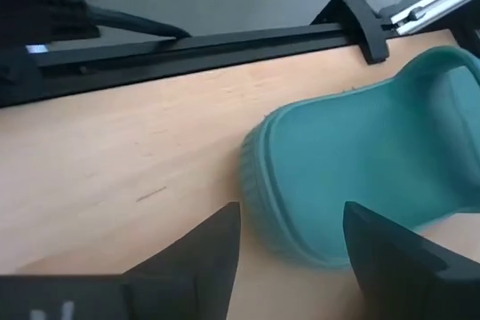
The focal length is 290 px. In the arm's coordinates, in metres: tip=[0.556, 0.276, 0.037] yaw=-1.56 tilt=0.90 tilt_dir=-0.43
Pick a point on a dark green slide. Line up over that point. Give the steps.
Dark green slide: pixel (388, 178)
Spot straight below the gripper: (285, 215)
Gap right in the image ≈ 0.063 m
Gap up in the image ≈ 0.027 m
Image right, in the arm's axes = (cos(yaw), sin(yaw)) = (cos(-1.56), sin(-1.56)) = (0.011, -1.000)
Image up, in the arm's axes = (-sin(yaw), cos(yaw)) = (1.000, 0.011)
Move = gap right · image right + gap up · image up = 0.063 · (0.011, -1.000) + 0.027 · (1.000, 0.011) = (0.028, -0.063) m
New position = tip + move = (0.556, 0.276) + (0.028, -0.063) = (0.584, 0.213) m
Length of the move = √(0.028² + (-0.063)²) = 0.069 m
Lined up to begin with (within 0.02 m)? 0.069 ≥ 0.02, so no
